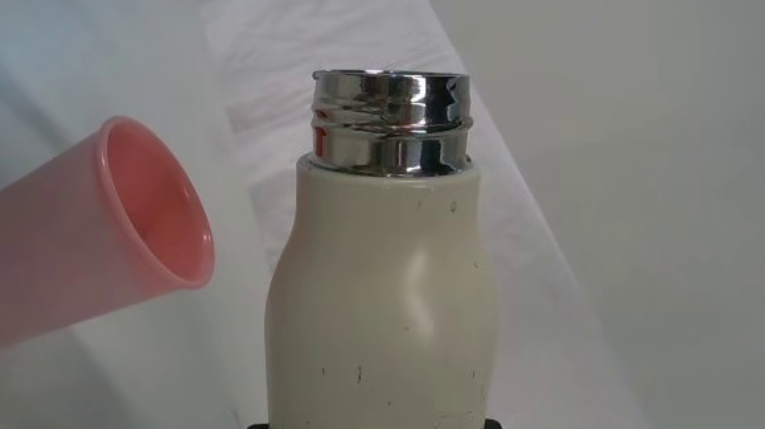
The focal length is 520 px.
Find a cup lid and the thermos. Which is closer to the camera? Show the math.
Cup lid: pixel (73, 254), depth ~ 16.4 cm
Thermos: pixel (378, 349), depth ~ 12.7 cm
Compare the depths: 12.7 < 16.4
Closer to the camera: thermos
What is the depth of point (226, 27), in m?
0.799
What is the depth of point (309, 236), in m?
0.132
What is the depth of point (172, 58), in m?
0.552
